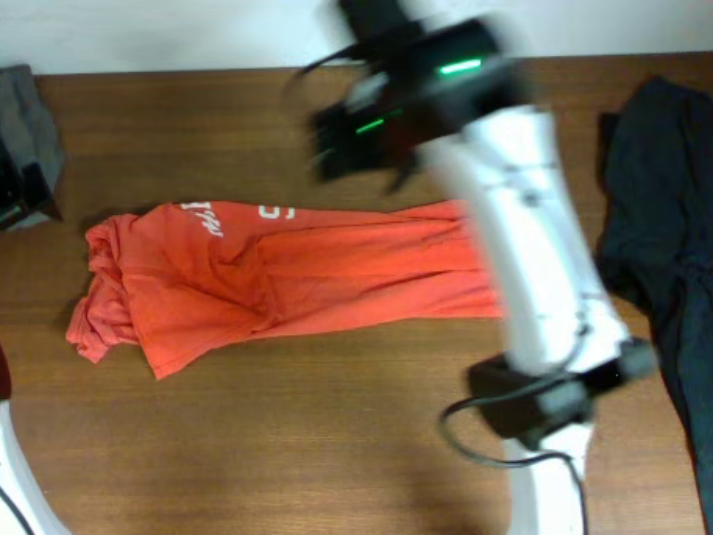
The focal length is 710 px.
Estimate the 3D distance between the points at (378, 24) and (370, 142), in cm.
11.2
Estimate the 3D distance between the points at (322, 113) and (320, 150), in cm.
3.5
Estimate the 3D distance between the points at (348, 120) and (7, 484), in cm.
43.4
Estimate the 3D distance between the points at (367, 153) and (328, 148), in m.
0.042
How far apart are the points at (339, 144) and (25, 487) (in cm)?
41.5
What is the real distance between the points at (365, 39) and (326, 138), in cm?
13.0
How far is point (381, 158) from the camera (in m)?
0.614
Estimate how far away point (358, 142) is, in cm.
63.1
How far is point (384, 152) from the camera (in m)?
0.594
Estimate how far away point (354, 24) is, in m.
0.534
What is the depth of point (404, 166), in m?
0.634
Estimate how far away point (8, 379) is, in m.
0.605
